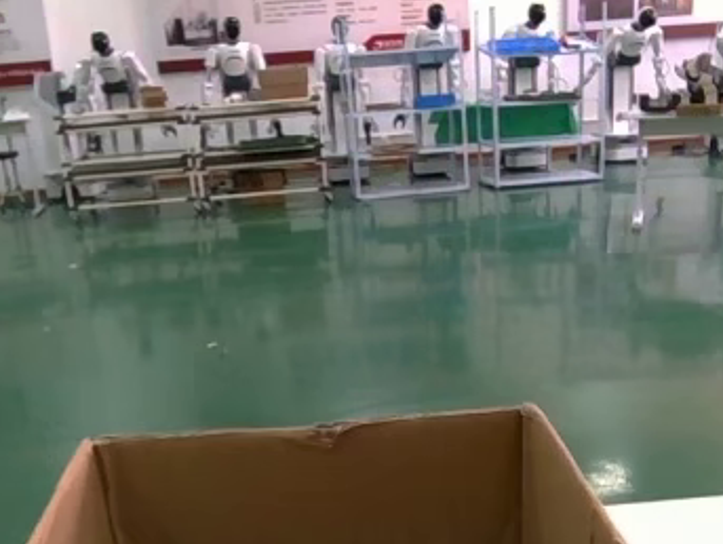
sensor-to-point at <357, 131> distance (feet) = 21.3
sensor-to-point at <57, 26> distance (feet) = 21.0
sensor-to-point at <300, 9> distance (feet) = 22.2
